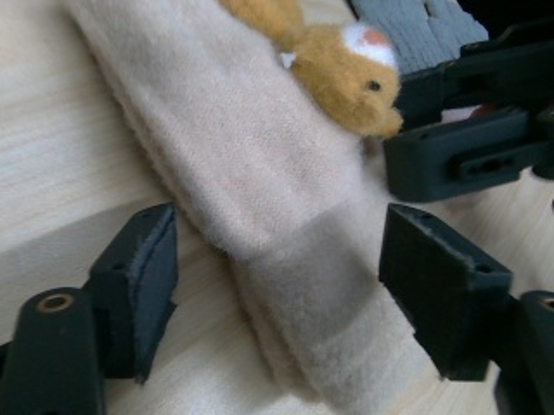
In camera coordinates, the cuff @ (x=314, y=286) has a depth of 11.4 centimetres.
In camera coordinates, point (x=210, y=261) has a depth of 12.2 centimetres.
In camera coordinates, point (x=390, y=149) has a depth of 12.5 centimetres.
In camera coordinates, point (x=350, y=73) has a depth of 11.2 centimetres.
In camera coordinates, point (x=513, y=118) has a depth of 11.8 centimetres.
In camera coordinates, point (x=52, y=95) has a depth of 10.9 centimetres.
